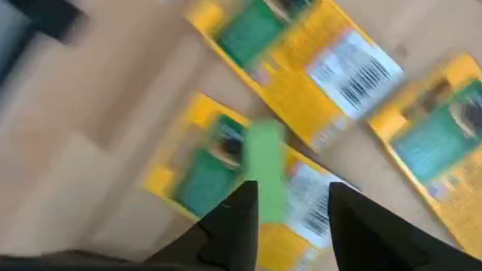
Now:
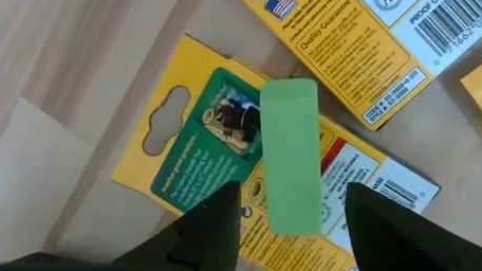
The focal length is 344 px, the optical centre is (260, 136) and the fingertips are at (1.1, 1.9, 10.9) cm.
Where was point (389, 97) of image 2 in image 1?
[328, 133]
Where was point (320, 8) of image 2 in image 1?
[285, 80]
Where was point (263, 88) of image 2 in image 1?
[250, 127]
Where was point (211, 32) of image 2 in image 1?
[216, 91]
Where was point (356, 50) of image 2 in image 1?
[307, 105]
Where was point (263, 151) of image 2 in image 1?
[249, 168]
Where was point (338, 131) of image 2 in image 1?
[297, 155]
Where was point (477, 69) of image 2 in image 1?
[376, 116]
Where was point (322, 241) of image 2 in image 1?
[284, 230]
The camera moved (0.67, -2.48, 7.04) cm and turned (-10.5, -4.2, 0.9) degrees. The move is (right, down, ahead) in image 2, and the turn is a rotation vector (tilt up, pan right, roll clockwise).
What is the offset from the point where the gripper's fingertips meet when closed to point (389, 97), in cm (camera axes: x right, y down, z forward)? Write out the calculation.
In image 1: (328, 133)
Lens distortion: small
Without the rotation = (328, 133) rotated by (10.5, 4.2, -0.9) degrees = (356, 67)
Disparity in x = 356 - 389 = -33 px
Pixels from centre = 356 - 260 = 96 px
Depth = (focal length * move right - pixels from centre * move ahead) / disparity = (344 * 0.67 - 96 * 7.04) / (-33) = (230.48 - 675.84) / (-33) = -445.36 / (-33) = 13.5 cm
Right of the camera = (x - centre x) * depth / focal length = (389 - 260) * 13.5 / 344 = 5.1 cm
Down from the camera = (y - centre y) * depth / focal length = (97 - 136) * 13.5 / 344 = -1.5 cm
Offset = (right, down, depth) - fingertips = (5.1, -1.5, 13.5) - (1.1, 1.9, 10.9) = (4.0, -3.4, 2.6) cm
If I closed now, would that point be between the fingertips? no
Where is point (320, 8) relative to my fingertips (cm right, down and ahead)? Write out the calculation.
In image 1: (285, 80)
Lens distortion: small
Without the rotation = (285, 80) rotated by (10.5, 4.2, -0.9) degrees = (311, 11)
Disparity in x = 311 - 320 = -9 px, too small to triangulate
Estimated depth ≈ 12.3 cm
Right of the camera = (x - centre x) * depth / focal length = (320 - 260) * 12.3 / 344 = 2.1 cm
Down from the camera = (y - centre y) * depth / focal length = (8 - 136) * 12.3 / 344 = -4.6 cm
Offset = (right, down, depth) - fingertips = (2.1, -4.6, 12.3) - (1.1, 1.9, 10.9) = (1.0, -6.5, 1.4) cm
If I closed now, would that point be between the fingertips? no
